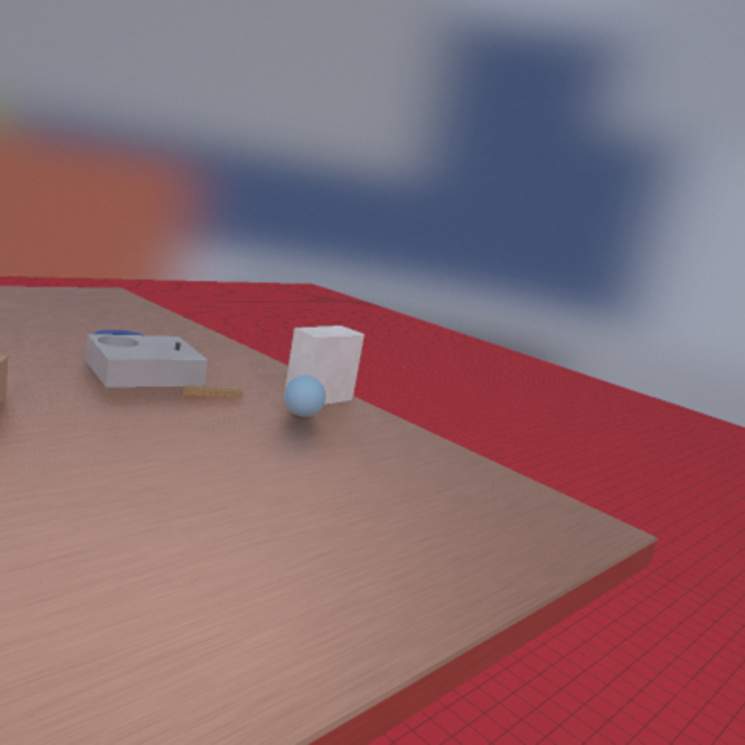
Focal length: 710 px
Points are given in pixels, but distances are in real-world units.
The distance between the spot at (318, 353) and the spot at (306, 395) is 0.06 m.
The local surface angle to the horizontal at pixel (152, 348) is 0 degrees.
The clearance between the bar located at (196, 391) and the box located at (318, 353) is 0.05 m.
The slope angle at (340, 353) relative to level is 90 degrees.
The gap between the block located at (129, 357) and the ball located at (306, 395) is 0.10 m.
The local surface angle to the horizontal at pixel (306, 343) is 89 degrees.
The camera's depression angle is 15 degrees.
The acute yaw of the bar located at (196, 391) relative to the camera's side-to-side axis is 20 degrees.
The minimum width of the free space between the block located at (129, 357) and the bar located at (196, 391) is 0.02 m.
